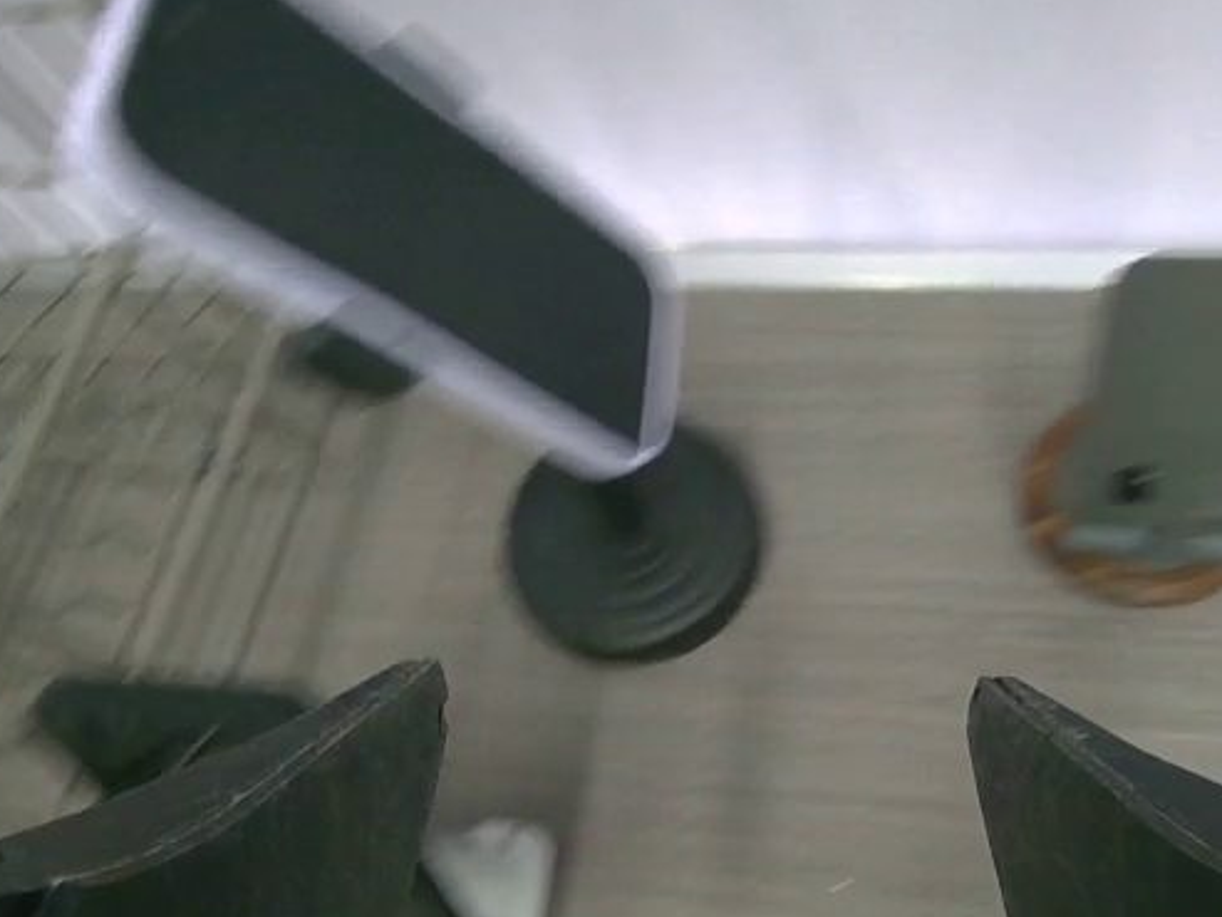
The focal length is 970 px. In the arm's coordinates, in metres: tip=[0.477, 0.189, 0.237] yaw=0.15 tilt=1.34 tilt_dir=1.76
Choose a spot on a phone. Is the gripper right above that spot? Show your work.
Phone: pixel (239, 115)
Going straight down, the gripper lands at: (819, 908)
Gap right in the picture ≈ -0.092 m
Gap up in the picture ≈ 0.120 m
Picture right, in the arm's axes = (cos(yaw), sin(yaw)) = (cos(0.15), sin(0.15)) = (0.989, 0.149)
Picture up, in the arm's axes = (-sin(yaw), cos(yaw)) = (-0.149, 0.989)
Move = gap right × picture right + gap up × picture up = -0.092 × (0.989, 0.149) + 0.120 × (-0.149, 0.989) = (-0.109, 0.105) m
Target = tip + move = (0.477, 0.189) + (-0.109, 0.105) = (0.368, 0.294) m
Distance to move = √((-0.109)² + 0.105²) = 0.151 m
Lined up (within 0.02 m)? 0.151 ≥ 0.02, so no
